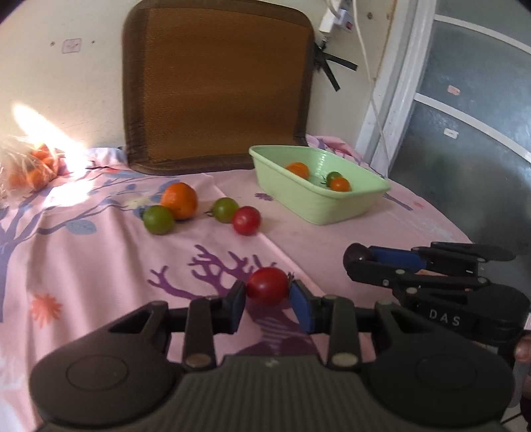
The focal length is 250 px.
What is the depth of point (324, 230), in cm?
29.5
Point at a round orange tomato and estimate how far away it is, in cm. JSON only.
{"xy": [179, 197], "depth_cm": 23.5}
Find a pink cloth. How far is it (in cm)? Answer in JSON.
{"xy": [80, 260], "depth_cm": 16.6}
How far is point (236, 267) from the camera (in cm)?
21.1
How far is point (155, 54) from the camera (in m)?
0.298
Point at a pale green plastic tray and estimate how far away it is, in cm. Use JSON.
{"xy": [321, 206], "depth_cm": 27.7}
